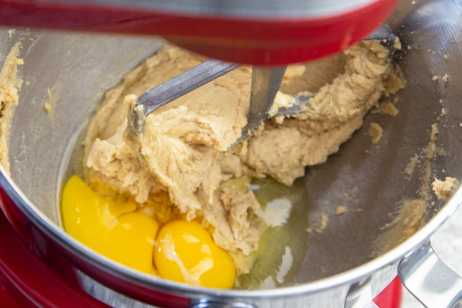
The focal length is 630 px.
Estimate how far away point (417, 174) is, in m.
0.297
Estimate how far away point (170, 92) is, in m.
0.271
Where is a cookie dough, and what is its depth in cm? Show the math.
Pixel: (219, 124)
Edge pixels: (87, 173), (404, 85)
Span in pixels = √((404 − 87)² + (173 − 85)²) = 329 px
Real span ≈ 16.5 cm
Distance from the camera = focal length × real span ÷ span in pixels = 630 × 16.5 ÷ 329 = 31.6 cm
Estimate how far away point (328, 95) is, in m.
0.314
